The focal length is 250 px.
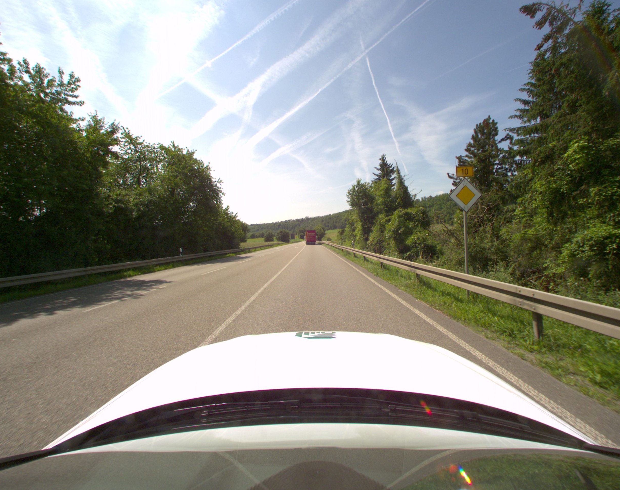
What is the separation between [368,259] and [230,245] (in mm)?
26068

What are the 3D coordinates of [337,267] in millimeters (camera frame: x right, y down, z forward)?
(1443, 1175, 12955)

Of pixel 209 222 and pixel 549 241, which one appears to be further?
pixel 209 222

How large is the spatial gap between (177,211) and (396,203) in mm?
22742

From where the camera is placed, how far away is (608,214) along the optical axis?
25.5ft

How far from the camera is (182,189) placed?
20.7 m

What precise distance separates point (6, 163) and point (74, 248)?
4.59 metres

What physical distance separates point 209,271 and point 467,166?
12397 millimetres

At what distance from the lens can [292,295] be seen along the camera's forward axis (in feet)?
22.3

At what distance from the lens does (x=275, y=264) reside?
15.6 metres

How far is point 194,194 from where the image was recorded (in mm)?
27312

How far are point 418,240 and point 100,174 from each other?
2174 centimetres

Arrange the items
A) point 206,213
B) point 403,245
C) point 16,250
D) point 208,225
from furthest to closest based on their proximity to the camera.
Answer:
point 208,225 > point 206,213 > point 403,245 > point 16,250

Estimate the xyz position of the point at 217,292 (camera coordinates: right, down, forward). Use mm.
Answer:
(-2689, 1370, 7284)

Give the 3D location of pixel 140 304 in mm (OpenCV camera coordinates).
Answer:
(-4191, 1457, 6204)

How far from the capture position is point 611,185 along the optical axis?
249 inches

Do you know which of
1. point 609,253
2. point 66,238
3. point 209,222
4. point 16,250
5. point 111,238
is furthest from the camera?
point 209,222

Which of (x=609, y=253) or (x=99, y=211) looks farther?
(x=99, y=211)

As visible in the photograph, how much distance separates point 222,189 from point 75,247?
1656 cm

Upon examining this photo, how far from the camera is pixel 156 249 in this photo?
19456 millimetres

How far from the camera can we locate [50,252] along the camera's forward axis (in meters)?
11.3

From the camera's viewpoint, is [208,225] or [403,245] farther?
[208,225]

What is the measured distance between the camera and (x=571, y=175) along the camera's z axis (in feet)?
23.0
